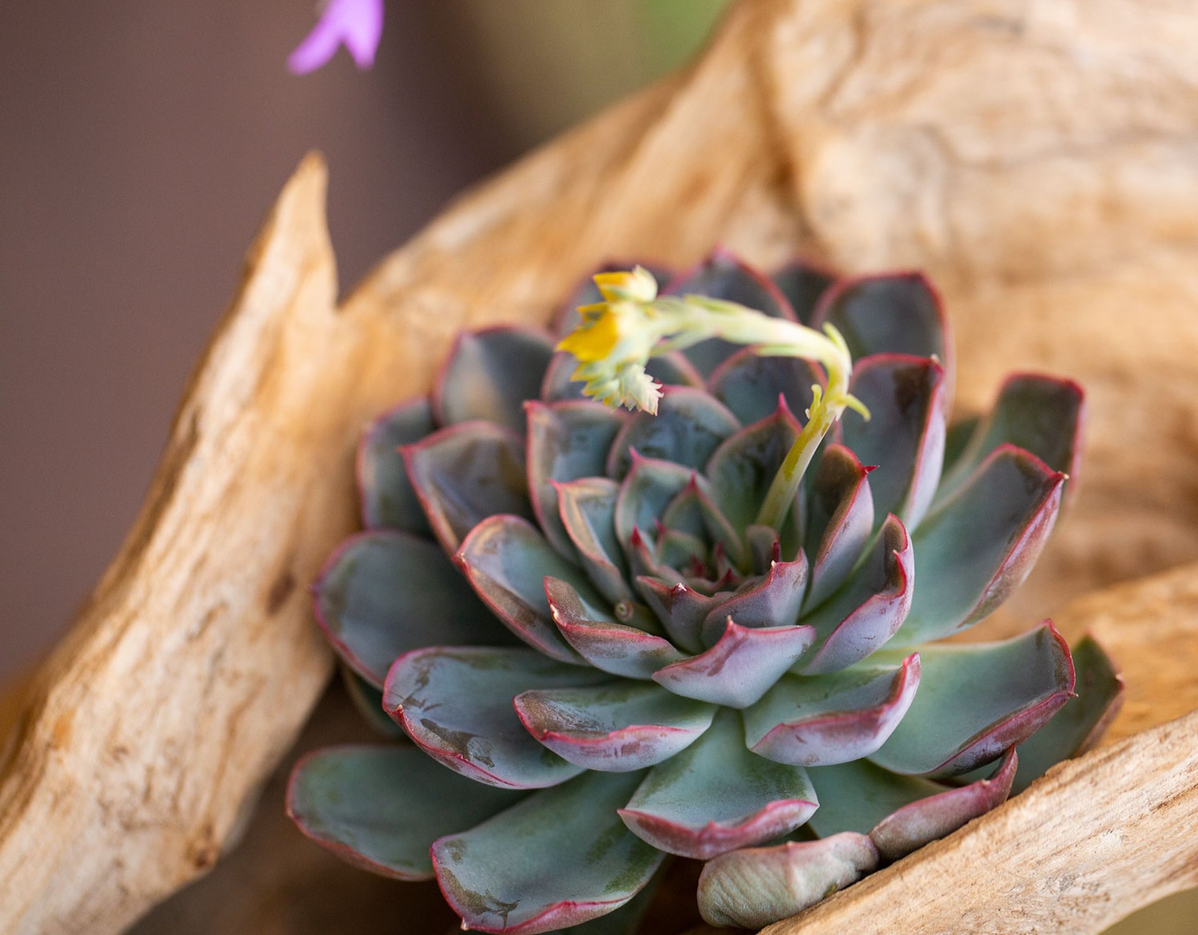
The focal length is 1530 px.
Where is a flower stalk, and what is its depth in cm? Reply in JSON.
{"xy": [687, 326], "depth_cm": 15.8}
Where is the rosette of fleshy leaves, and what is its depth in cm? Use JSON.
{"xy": [695, 619], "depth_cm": 19.3}
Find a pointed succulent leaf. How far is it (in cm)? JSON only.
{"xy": [385, 804], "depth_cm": 20.7}
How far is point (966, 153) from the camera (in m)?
0.248
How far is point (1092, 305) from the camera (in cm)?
24.9
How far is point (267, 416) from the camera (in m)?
0.226
